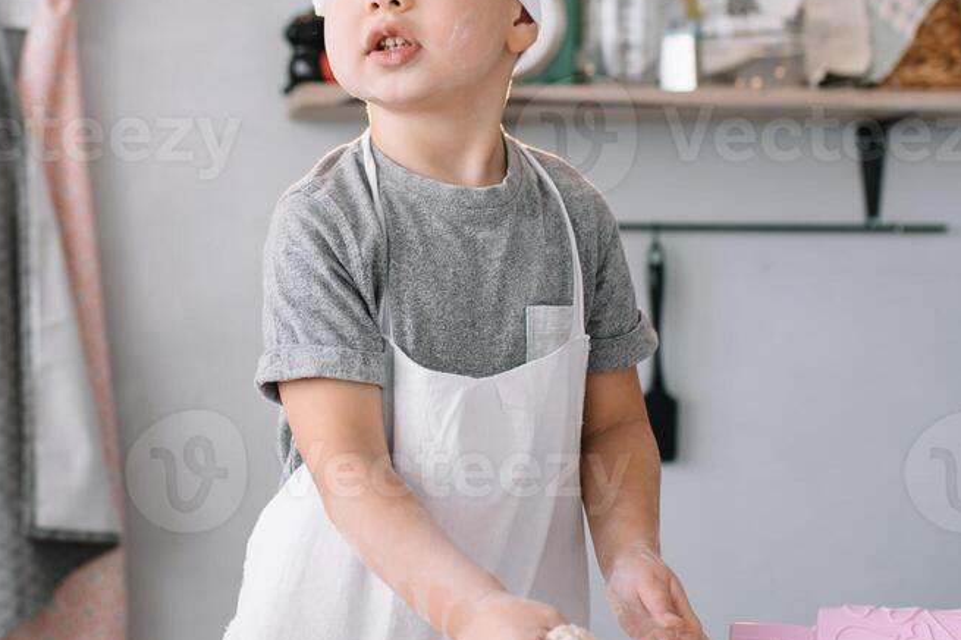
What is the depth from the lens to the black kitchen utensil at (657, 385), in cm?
215.8
